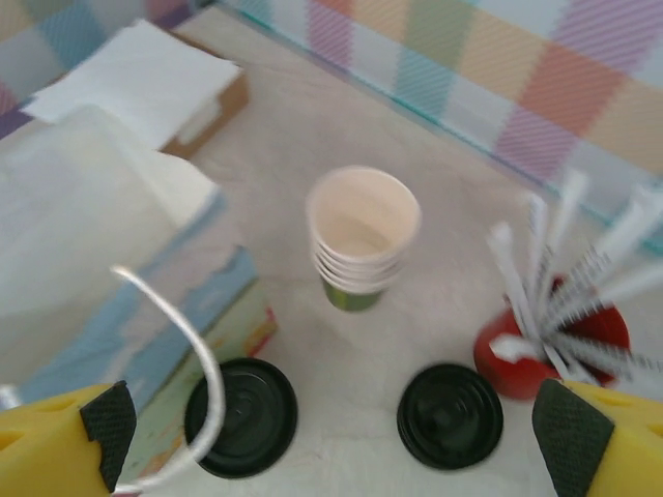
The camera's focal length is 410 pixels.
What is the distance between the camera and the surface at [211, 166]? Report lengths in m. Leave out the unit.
0.564
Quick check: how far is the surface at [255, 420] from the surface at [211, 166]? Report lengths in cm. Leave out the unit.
37.2
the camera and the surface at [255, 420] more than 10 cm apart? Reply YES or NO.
YES.
